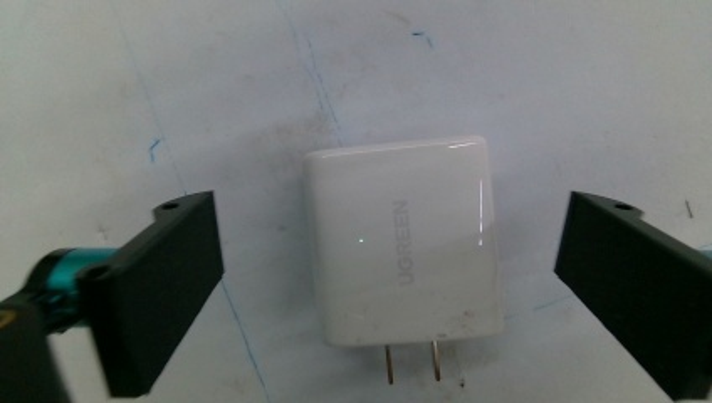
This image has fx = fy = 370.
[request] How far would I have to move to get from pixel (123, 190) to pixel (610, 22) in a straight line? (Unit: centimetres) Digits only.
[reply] 16.4
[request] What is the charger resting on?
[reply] The charger is on a pale, scuffed surface marked with blue lines.
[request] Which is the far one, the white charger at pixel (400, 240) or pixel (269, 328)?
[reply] pixel (269, 328)
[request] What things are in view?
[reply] A charger and two dark gripper fingers are in view, over a pale surface with blue marks.
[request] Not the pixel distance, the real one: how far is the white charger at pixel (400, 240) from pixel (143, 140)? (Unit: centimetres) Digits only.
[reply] 9.1
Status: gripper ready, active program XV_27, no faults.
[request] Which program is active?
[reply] The active program is XV_27.
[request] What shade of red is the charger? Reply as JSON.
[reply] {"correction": "The charger is not red", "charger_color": "white"}
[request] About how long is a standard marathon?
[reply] A standard marathon is about 42.2 kilometres long.
